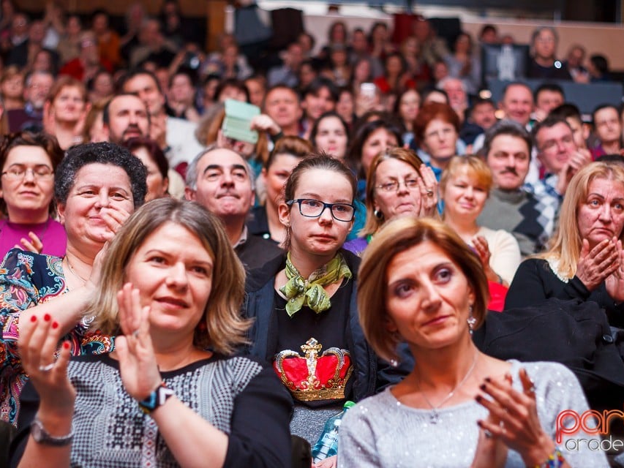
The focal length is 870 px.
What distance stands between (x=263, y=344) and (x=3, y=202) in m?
1.41

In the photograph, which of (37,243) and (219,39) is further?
(219,39)

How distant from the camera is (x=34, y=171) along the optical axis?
10.9 ft

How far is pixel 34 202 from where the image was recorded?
3.26 m

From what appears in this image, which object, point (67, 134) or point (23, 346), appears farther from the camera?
point (67, 134)

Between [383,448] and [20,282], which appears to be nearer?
[383,448]

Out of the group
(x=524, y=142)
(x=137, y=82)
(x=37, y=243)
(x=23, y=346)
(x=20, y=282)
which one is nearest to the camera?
(x=23, y=346)

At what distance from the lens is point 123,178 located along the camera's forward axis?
2.78 m

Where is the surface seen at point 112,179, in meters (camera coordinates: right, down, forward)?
(-0.63, -0.17, 2.75)

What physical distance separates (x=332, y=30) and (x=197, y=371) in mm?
7840

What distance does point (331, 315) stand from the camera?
2.76m

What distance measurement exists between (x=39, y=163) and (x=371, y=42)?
6.53 m

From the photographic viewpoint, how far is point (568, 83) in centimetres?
790

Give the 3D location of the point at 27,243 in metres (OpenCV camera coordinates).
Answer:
(-0.95, 0.03, 2.91)

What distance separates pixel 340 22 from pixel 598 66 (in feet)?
9.77

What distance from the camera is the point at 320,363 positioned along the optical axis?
2.68 m

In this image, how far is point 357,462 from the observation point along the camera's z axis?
6.37ft

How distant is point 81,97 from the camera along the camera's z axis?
500cm

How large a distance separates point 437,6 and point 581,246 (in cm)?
942

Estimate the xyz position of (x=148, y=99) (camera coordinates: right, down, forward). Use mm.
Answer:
(-1013, -838, 5396)

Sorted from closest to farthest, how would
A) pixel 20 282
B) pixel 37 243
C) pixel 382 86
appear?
pixel 20 282
pixel 37 243
pixel 382 86

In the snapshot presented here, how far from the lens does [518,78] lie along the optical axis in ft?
29.1

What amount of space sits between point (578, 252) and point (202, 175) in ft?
5.06
